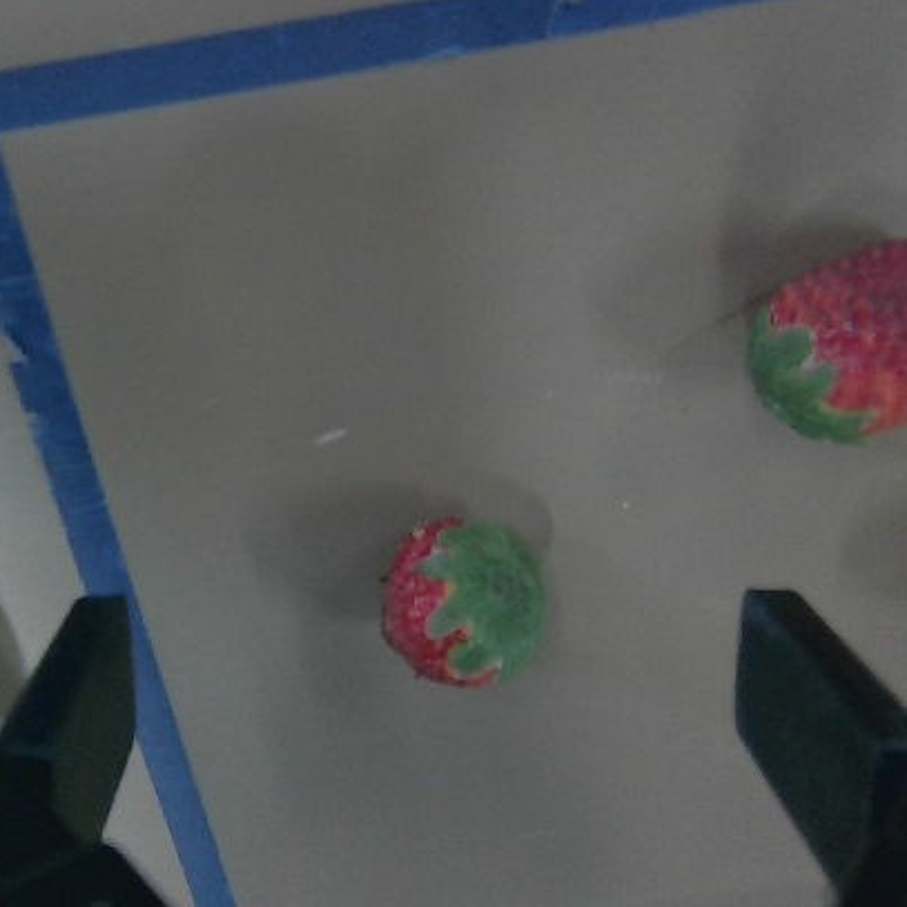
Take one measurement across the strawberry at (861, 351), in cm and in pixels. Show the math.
True size ≈ 2.9 cm
Edge pixels: (827, 264), (891, 426)
Size in pixels = √((891 - 827)² + (426 - 264)²) = 174 px
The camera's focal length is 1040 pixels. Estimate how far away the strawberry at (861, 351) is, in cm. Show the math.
Depth = focal length × true size / size in pixels = 1040 × 2.9 / 174 = 17.3 cm
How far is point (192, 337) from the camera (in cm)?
18.7
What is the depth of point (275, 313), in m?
0.186
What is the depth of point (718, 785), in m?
0.252
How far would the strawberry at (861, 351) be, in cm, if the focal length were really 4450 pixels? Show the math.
Depth = focal length × true size / size in pixels = 4450 × 2.9 / 174 = 74.2 cm
